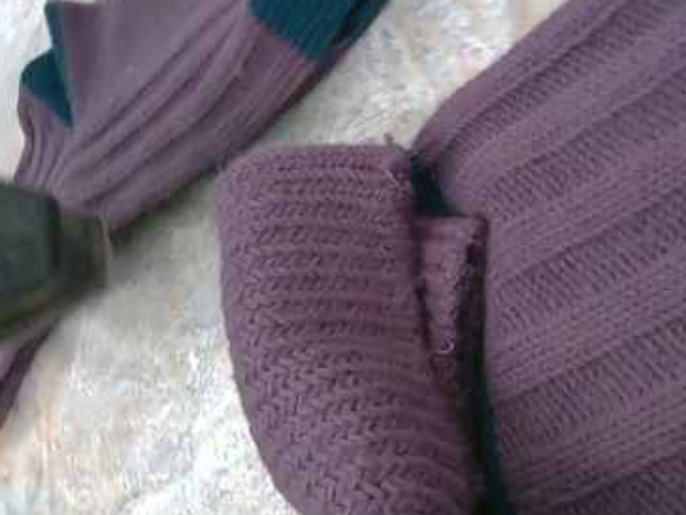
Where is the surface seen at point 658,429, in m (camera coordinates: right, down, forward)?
(0.035, 0.019, 0.078)

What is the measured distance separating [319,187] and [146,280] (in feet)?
0.40

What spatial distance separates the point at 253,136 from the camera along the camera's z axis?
173mm

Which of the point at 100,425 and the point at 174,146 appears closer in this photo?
the point at 174,146

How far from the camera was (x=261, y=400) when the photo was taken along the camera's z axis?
91 millimetres

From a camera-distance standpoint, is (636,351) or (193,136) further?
(193,136)

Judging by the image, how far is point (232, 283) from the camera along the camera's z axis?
0.332 ft

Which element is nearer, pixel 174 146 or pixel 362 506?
pixel 362 506

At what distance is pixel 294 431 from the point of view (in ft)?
0.28

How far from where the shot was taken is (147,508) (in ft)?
0.61

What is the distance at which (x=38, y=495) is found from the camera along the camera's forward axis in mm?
250

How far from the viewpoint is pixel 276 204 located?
10.2 cm

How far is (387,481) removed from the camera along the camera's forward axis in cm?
7.7

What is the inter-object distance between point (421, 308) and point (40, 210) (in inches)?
2.51

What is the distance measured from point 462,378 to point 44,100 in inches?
8.59

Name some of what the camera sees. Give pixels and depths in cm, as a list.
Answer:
- table [155, 461]: 18.7 cm

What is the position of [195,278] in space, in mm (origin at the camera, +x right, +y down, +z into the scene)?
(-37, 5, 189)
